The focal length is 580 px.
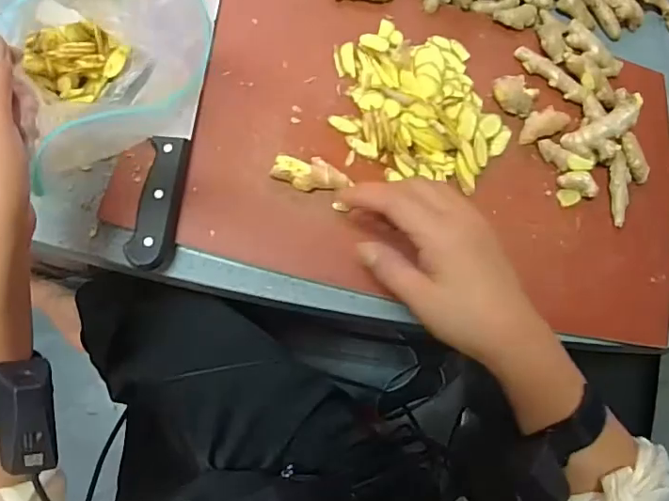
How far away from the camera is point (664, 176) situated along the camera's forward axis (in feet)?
1.730

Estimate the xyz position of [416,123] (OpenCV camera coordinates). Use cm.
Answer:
(7.2, -10.5, 48.5)

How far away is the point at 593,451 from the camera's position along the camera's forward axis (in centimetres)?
36.6

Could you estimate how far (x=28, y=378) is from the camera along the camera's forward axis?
25.6cm

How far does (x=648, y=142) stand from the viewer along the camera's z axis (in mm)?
537

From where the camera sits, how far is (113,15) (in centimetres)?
46.8

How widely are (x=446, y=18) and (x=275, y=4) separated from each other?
0.567 feet

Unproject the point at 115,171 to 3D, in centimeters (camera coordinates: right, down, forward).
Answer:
(-18.3, -6.3, 45.7)

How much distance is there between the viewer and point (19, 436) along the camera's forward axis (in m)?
0.259

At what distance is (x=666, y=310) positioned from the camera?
500 mm

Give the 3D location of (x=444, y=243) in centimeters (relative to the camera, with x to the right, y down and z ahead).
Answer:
(6.8, -0.3, 35.3)

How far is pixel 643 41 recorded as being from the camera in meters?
0.585

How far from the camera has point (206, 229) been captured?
1.499 feet
